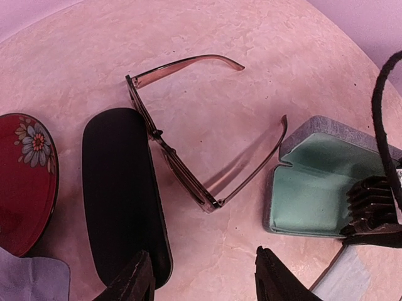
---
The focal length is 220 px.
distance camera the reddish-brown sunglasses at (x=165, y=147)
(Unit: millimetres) Roughly 197 millimetres from the viewpoint.
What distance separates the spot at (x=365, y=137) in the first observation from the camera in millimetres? Roughly 148 millimetres from the viewpoint.
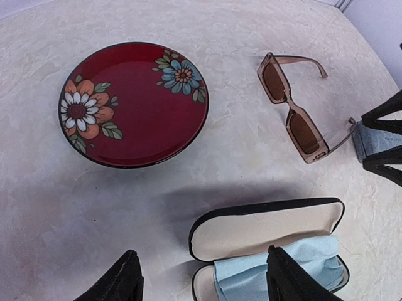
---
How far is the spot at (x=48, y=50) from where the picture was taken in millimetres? It's about 234 millimetres away.
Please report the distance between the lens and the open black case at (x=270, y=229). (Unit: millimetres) About 186 millimetres from the camera.
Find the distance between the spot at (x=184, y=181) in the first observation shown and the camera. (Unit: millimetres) About 198 millimetres from the camera.
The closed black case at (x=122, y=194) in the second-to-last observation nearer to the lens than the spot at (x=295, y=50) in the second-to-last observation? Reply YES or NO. YES
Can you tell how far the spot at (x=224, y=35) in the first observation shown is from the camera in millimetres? The camera is 297 millimetres from the spot at (x=224, y=35) in the first observation shown.
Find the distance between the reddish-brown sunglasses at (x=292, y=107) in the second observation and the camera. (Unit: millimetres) 238 millimetres or so.
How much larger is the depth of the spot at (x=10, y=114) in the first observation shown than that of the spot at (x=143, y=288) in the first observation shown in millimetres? It's 98 millimetres deeper.
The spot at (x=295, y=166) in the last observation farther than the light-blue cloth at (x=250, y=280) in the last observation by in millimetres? By about 76 millimetres.
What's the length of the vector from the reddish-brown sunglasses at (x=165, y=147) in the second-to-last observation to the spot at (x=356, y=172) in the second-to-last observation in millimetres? It's about 198 millimetres.
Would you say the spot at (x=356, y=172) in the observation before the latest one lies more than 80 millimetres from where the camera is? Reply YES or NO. YES
